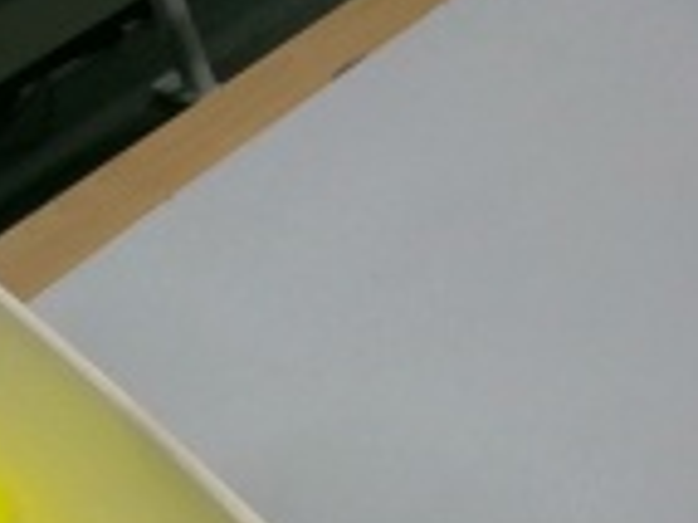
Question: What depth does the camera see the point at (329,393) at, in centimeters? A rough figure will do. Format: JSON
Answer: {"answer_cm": 35}

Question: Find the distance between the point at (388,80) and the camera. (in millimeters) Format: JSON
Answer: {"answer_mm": 525}

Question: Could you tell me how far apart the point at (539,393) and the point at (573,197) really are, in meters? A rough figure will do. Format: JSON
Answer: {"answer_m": 0.11}

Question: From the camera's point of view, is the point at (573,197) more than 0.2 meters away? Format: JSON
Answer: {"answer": true}

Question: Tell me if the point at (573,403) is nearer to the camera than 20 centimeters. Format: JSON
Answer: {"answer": false}

